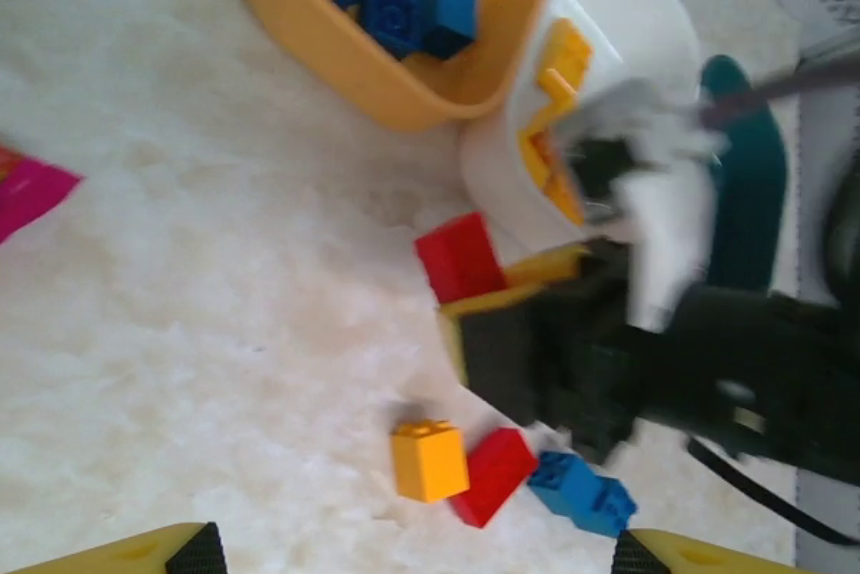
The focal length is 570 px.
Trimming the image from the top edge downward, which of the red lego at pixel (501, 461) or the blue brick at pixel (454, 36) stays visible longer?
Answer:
the red lego
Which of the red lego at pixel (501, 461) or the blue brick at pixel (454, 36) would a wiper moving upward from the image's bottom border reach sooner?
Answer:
the red lego
